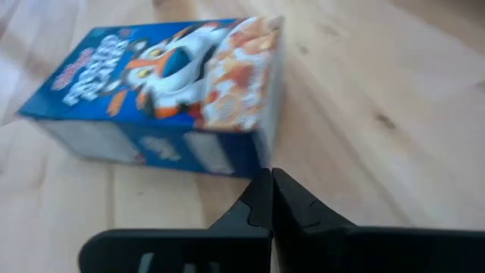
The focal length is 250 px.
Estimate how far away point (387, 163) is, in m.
0.117
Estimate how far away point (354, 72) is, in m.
0.154
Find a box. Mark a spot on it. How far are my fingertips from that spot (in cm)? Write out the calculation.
Where the fingertips would meet: pixel (269, 178), depth ≈ 10.9 cm
Box: pixel (159, 98), depth ≈ 10.4 cm
Ahead = object depth - fingertip depth = 10.4 - 10.9 = -0.5 cm
Right of the fingertips ≈ -4.7 cm
Down from the fingertips ≈ -3.5 cm
Total distance = sqrt(ahead^2 + right^2 + down^2) = sqrt((-0.5)^2 + (-4.7)^2 + (-3.5)^2) = 5.9 cm
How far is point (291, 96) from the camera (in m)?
0.152
